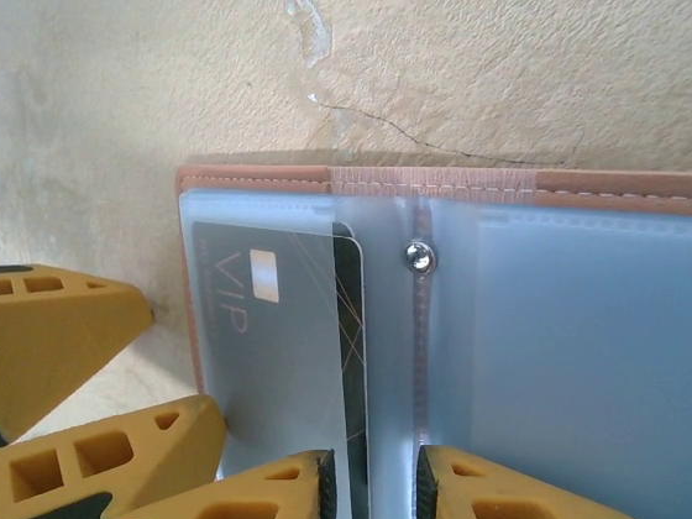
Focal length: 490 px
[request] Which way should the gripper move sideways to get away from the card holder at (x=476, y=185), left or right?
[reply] left
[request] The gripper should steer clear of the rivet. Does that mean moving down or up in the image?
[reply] down
